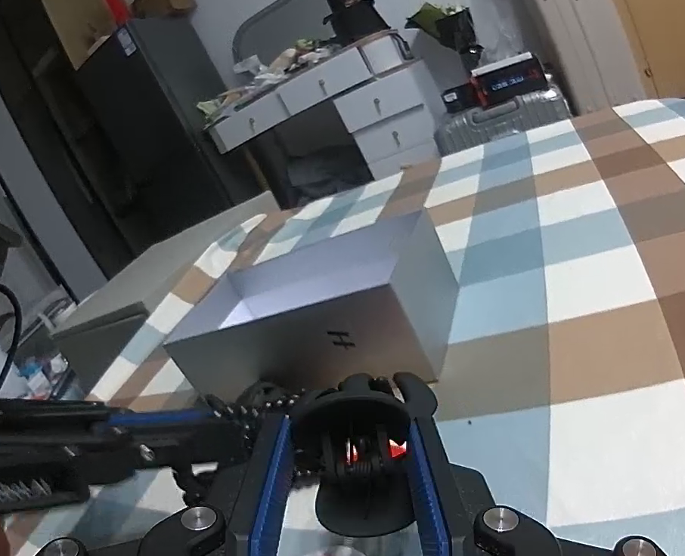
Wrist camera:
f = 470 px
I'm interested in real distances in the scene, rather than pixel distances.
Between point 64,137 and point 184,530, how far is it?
117.8 in
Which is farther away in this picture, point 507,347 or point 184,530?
point 507,347
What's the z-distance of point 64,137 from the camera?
94.0 in
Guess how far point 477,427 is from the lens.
7.9 in
